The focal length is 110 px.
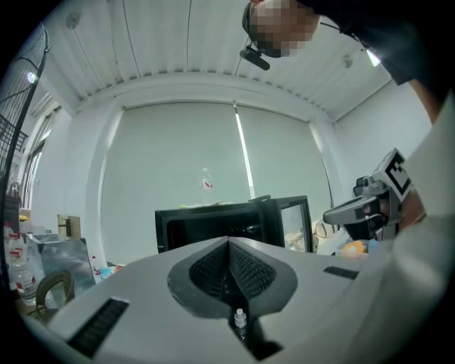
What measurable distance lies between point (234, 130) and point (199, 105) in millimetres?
676

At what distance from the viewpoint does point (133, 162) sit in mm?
990

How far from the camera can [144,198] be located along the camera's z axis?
937 millimetres

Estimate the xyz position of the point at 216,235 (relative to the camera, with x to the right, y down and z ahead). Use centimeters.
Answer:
(-4.0, 20.0, 38.0)

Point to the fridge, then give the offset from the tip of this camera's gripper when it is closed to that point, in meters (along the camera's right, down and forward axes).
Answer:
(213,224), offset (-0.056, 0.096, 0.259)

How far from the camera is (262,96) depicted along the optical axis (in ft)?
4.924

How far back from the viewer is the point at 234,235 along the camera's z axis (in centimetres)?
39.5

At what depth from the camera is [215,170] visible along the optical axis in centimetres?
117.5

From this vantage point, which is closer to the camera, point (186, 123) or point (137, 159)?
point (137, 159)

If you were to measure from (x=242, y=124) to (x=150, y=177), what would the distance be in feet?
4.489

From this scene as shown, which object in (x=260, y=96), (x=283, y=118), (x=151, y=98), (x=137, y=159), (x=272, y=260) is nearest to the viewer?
(x=272, y=260)

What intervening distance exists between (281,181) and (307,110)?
1914 mm

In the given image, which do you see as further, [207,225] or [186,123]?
[186,123]

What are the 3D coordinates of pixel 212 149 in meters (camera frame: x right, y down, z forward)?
(-0.175, -0.393, 1.229)

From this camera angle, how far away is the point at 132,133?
106.4 cm

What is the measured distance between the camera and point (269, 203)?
35.3 centimetres

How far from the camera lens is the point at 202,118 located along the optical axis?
1323mm

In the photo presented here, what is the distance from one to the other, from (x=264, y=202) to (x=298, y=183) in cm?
139.4
